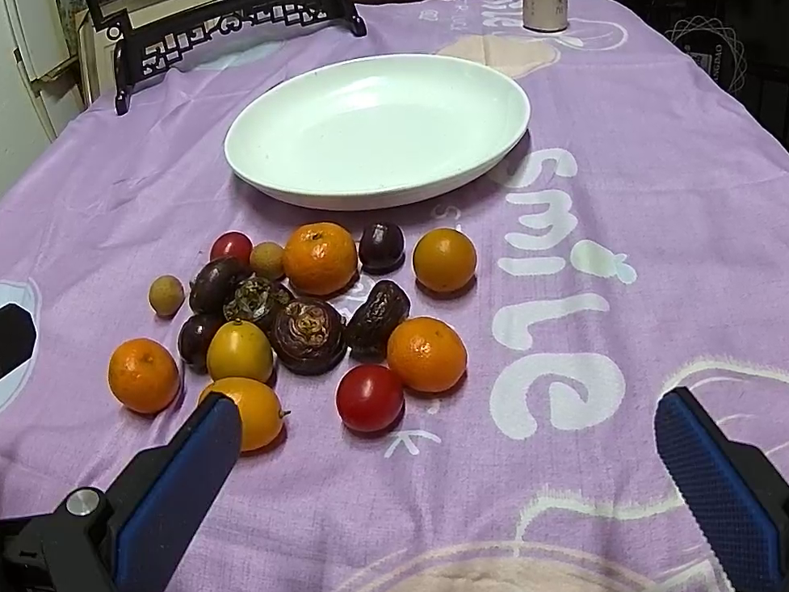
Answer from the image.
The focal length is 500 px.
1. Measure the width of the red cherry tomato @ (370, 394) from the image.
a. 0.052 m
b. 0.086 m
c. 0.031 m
c. 0.031 m
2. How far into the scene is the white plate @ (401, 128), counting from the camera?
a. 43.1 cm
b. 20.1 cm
a. 43.1 cm
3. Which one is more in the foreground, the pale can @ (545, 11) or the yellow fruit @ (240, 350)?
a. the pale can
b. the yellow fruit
b. the yellow fruit
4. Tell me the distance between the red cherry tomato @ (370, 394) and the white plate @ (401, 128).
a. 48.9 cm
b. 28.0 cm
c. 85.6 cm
b. 28.0 cm
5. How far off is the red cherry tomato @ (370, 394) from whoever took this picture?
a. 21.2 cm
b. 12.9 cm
a. 21.2 cm
